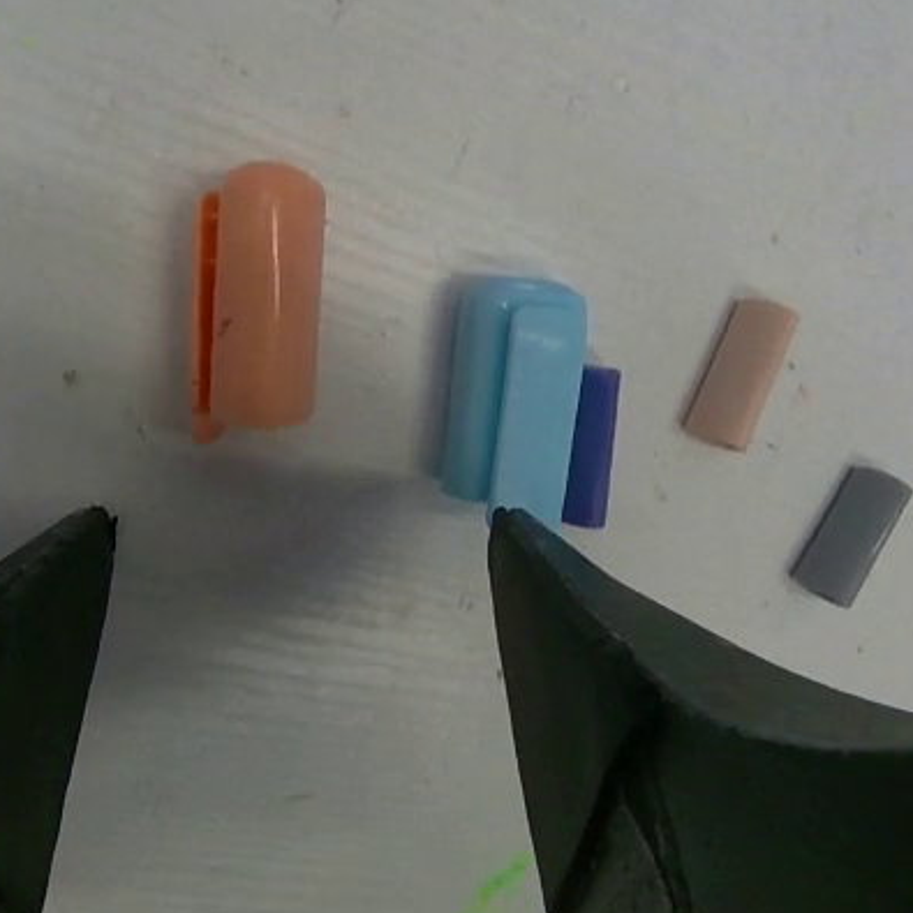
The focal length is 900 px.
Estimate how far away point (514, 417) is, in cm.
15.5
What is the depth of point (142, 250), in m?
0.15
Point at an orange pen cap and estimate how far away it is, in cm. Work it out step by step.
Pixel: (260, 229)
Edges: (254, 425), (262, 162)
Span in pixels = √((262 − 254)² + (425 − 162)²) = 263 px
Real span ≈ 4.0 cm
Distance from the camera = focal length × real span ÷ span in pixels = 900 × 4.0 ÷ 263 = 13.7 cm
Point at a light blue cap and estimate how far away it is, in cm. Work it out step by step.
Pixel: (521, 329)
Edges: (496, 506), (529, 279)
Span in pixels = √((529 − 496)² + (506 − 279)²) = 229 px
Real span ≈ 4.0 cm
Distance from the camera = focal length × real span ÷ span in pixels = 900 × 4.0 ÷ 229 = 15.7 cm
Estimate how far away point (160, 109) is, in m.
0.15
